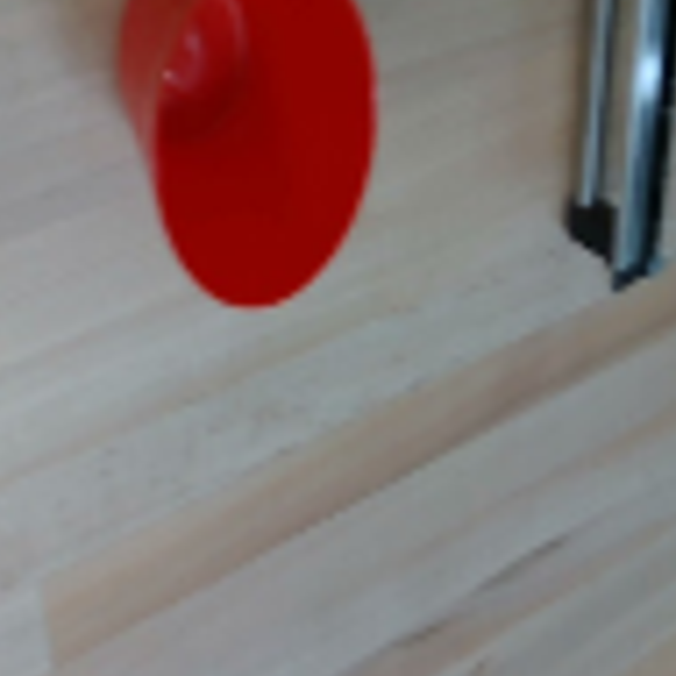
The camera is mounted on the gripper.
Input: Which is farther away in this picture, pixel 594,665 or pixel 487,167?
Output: Pixel 594,665 is further.
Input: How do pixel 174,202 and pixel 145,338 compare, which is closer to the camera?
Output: I'd say pixel 174,202.
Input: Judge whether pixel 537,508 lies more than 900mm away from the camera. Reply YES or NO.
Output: NO
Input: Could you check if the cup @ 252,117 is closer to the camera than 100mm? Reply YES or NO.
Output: NO
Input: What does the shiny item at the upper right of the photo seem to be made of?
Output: Metal, with black ends
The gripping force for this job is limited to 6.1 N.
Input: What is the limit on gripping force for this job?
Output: 6.1 N
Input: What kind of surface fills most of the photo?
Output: A light wood-grain surface
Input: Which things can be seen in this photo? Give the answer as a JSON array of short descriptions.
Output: ["red cup-like object", "silver bars with black ends", "light wood-grain surface"]
